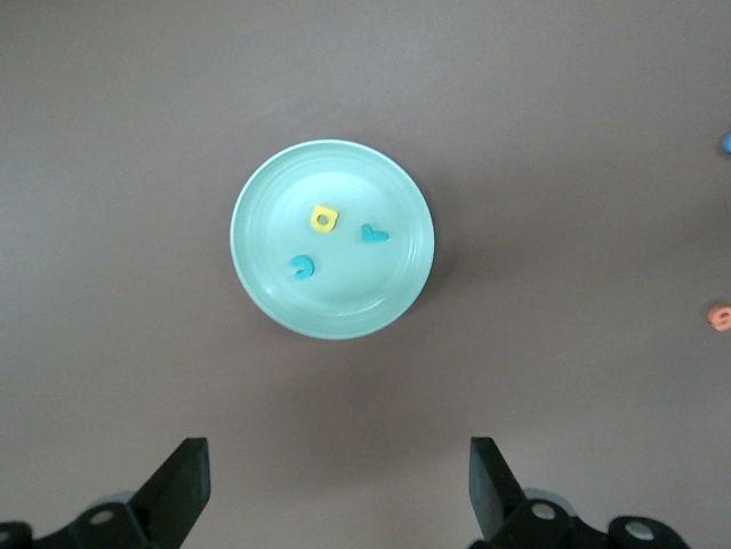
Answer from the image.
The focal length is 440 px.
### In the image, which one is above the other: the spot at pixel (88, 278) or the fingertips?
the spot at pixel (88, 278)

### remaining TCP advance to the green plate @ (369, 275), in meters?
around 0.298m

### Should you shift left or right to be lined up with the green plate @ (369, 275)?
right

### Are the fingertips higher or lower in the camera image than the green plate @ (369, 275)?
lower

